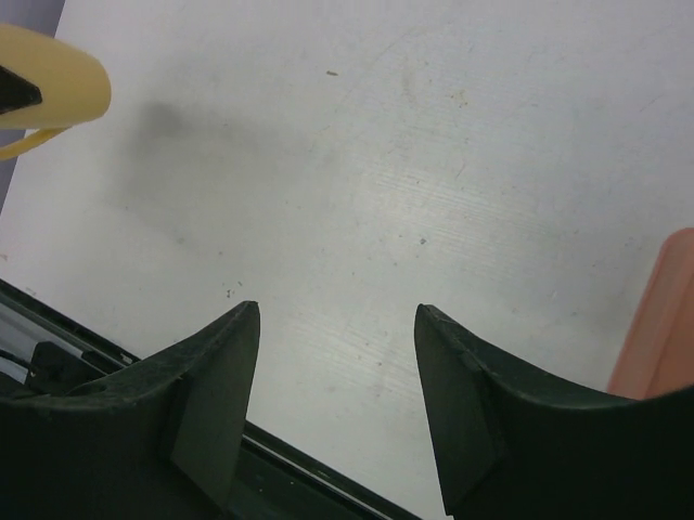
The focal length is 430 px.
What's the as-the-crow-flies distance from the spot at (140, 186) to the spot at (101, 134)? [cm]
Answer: Around 9.1 centimetres, point to point.
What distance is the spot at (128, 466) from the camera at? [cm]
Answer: It's about 6.0 centimetres away.
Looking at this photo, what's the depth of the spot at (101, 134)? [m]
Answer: Looks like 0.499 metres.
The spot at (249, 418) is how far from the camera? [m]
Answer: 0.415 metres or so.
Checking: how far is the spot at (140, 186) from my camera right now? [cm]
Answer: Roughly 47.6 centimetres.
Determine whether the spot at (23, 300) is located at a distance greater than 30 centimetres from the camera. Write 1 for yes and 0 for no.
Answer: 1
